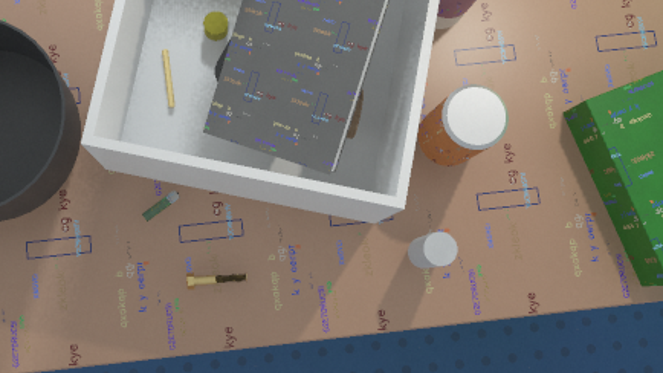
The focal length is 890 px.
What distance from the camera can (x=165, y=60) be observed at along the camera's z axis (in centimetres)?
97.1

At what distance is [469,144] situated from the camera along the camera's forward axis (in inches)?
34.76

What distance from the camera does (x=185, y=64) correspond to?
0.980 m

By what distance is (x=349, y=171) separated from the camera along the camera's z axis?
987 millimetres

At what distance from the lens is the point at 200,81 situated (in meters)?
0.980

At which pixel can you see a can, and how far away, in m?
(463, 126), 0.884 m

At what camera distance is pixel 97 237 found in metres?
0.949

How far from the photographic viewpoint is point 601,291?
3.300 ft

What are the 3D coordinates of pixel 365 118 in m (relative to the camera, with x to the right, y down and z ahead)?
(0.037, -0.076, 0.996)

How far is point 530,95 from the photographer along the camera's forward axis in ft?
3.360
